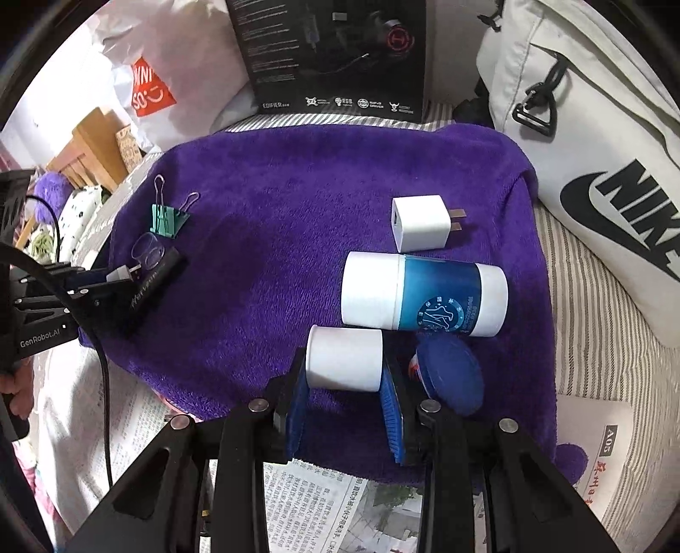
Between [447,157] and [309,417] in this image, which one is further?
[447,157]

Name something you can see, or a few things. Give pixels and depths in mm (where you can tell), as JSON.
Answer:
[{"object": "small white cylinder", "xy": [344, 365], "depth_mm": 104}, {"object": "white charger cube", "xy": [420, 228], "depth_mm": 133}, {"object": "blue-and-white bottle", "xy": [424, 300], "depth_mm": 105}, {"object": "grey Nike bag", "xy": [594, 171]}, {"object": "round blue lid", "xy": [449, 375], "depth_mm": 86}]

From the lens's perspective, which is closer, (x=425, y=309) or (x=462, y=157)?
(x=425, y=309)

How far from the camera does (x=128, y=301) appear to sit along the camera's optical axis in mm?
149

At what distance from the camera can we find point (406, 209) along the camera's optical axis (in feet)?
0.45

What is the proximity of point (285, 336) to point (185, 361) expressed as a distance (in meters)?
0.07

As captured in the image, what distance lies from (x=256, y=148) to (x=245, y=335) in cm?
16.4

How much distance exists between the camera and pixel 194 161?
8.36 inches

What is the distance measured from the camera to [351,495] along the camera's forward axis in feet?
0.33

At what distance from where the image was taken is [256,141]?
19.4 centimetres

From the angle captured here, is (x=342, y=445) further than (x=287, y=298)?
No

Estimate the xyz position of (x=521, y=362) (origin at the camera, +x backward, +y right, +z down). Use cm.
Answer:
(-9.8, 8.2, 3.4)

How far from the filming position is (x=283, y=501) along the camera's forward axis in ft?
0.33

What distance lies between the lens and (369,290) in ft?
0.36

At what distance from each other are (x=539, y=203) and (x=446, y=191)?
0.09 meters

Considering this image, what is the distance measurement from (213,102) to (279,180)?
0.18 metres

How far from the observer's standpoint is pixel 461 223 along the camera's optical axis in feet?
0.52

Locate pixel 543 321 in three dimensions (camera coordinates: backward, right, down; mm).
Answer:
(-96, 93, 15)
